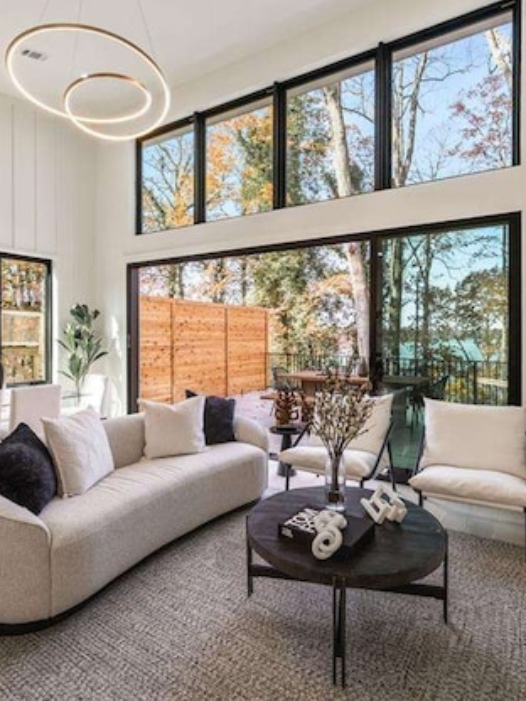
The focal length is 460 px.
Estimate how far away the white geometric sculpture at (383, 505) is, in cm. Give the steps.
Edges: (374, 489), (401, 523)
Physical size ≈ 21.0 cm
Size in the image = √((401 − 374)² + (523 − 489)²) = 43 px
Depth = focal length × physical size ÷ size in the image = 460 × 21.0 ÷ 43 = 224.7 cm
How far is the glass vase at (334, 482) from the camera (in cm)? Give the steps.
Edges: (341, 453), (341, 513)
Physical size ≈ 31.7 cm
Size in the image = 513 − 453 = 60 px
Depth = focal length × physical size ÷ size in the image = 460 × 31.7 ÷ 60 = 243.0 cm
